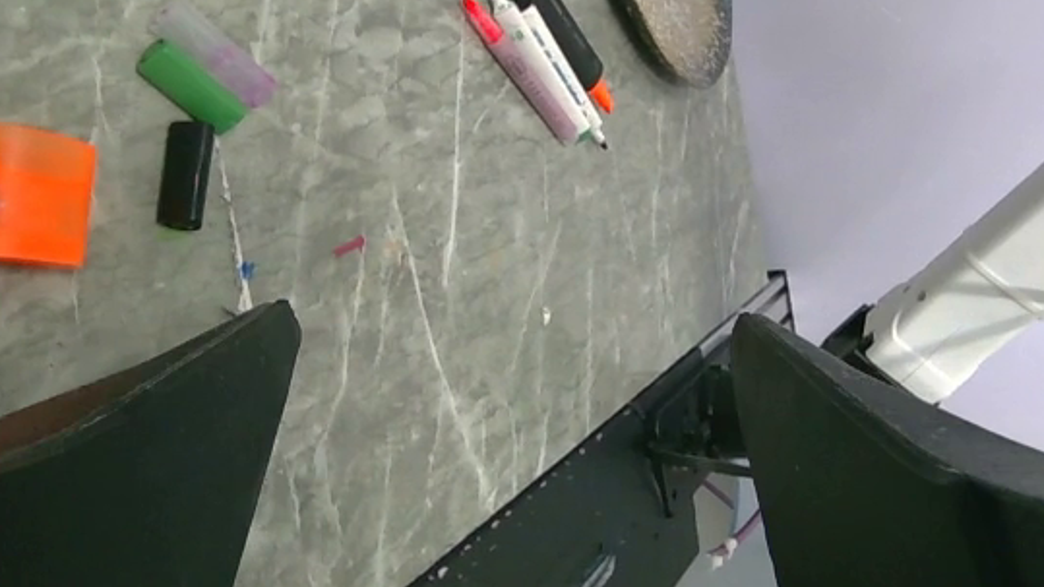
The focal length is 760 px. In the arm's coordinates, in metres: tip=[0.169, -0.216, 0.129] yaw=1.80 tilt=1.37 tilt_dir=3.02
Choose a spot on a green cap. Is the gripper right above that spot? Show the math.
Green cap: at (167, 66)
Going straight down, the gripper lands at: (150, 357)
Gap right in the picture ≈ -0.015 m, ignoring height (the point only appears right of the landing spot because of the viewpoint)
Gap up in the picture ≈ 0.081 m
Picture right, in the arm's axes = (cos(yaw), sin(yaw)) = (cos(1.80), sin(1.80)) = (-0.227, 0.974)
Picture up, in the arm's axes = (-sin(yaw), cos(yaw)) = (-0.974, -0.227)
Move = gap right × picture right + gap up × picture up = -0.015 × (-0.227, 0.974) + 0.081 × (-0.974, -0.227) = (-0.075, -0.033) m
Goal = tip + move = (0.169, -0.216) + (-0.075, -0.033) = (0.094, -0.249) m
Length of the move = √((-0.075)² + (-0.033)²) = 0.082 m
Lined up (within 0.02 m)? 0.082 ≥ 0.02, so no
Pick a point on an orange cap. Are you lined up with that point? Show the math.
Orange cap: at (30, 173)
Going straight down, the gripper lands at: (150, 357)
Gap right in the picture ≈ -0.046 m
Gap up in the picture ≈ 0.036 m
Picture right, in the arm's axes = (cos(yaw), sin(yaw)) = (cos(1.80), sin(1.80)) = (-0.227, 0.974)
Picture up, in the arm's axes = (-sin(yaw), cos(yaw)) = (-0.974, -0.227)
Move = gap right × picture right + gap up × picture up = -0.046 × (-0.227, 0.974) + 0.036 × (-0.974, -0.227) = (-0.025, -0.053) m
Goal = tip + move = (0.169, -0.216) + (-0.025, -0.053) = (0.144, -0.269) m
Length of the move = √((-0.025)² + (-0.053)²) = 0.059 m
Lined up (within 0.02 m)? 0.059 ≥ 0.02, so no
